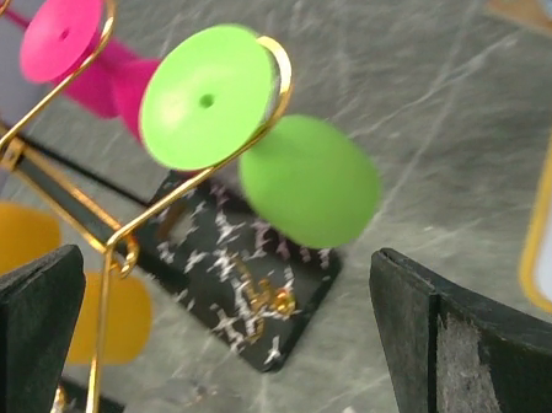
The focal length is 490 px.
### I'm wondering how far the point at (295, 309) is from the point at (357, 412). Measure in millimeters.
105mm.

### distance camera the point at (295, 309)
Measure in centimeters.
47.1cm.

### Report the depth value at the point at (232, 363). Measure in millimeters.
503mm.

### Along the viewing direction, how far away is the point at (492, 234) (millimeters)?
435mm.

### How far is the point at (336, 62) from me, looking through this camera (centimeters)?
57.8cm.

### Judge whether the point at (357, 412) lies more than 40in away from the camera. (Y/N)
N.

